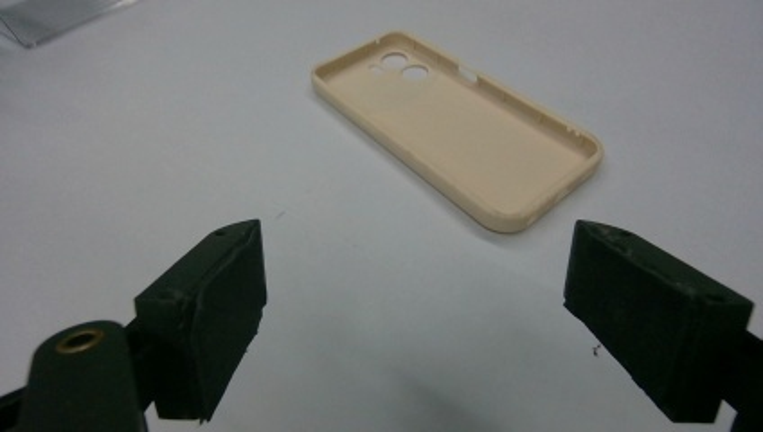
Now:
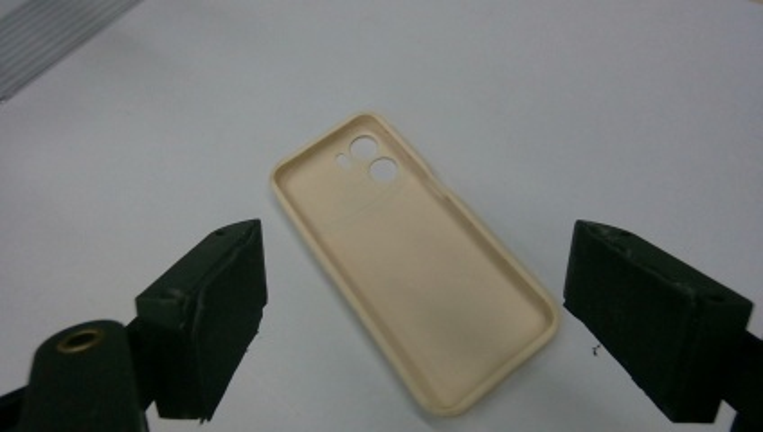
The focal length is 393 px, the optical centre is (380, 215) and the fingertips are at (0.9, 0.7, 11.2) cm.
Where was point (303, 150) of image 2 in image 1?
[342, 55]
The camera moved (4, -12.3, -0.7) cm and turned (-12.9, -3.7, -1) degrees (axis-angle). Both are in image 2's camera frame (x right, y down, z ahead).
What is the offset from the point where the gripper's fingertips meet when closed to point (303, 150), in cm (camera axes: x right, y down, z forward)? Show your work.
In image 1: (342, 55)
Lens distortion: small
Without the rotation = (342, 55) rotated by (12.9, 3.7, 1) degrees = (368, -60)
Parallax in y = -60 - 150 = -210 px
Pixels from centre = -60 - 215 = -275 px
Depth = (focal length * move down - pixels from centre * move ahead) / parallax = (393 * (-12.3) - (-275) * (-0.7)) / (-210) = (-4833.9 - 192.5) / (-210) = -5026.4 / (-210) = 23.9 cm
Right of the camera = (x - centre x) * depth / focal length = (303 - 380) * 23.9 / 393 = -4.7 cm
Down from the camera = (y - centre y) * depth / focal length = (150 - 215) * 23.9 / 393 = -4.0 cm
From the fingertips = (right, down, depth) - fingertips = (-4.7, -4.0, 23.9) - (0.9, 0.7, 11.2) = (-5.6, -4.7, 12.7) cm
Would closing now pinch that exact spot? no
